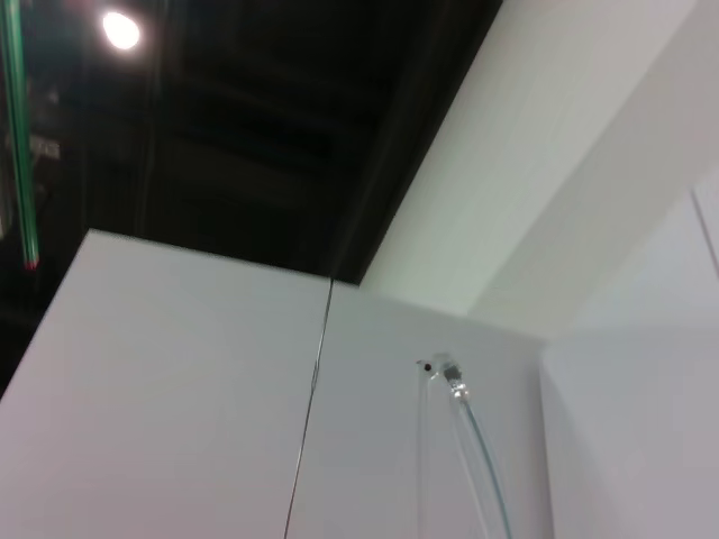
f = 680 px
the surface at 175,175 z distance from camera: 362.1 cm
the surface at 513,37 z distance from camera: 208.7 cm
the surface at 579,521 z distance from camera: 89.7 cm
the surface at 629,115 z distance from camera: 127.0 cm
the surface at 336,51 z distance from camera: 300.7 cm
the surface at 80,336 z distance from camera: 92.1 cm
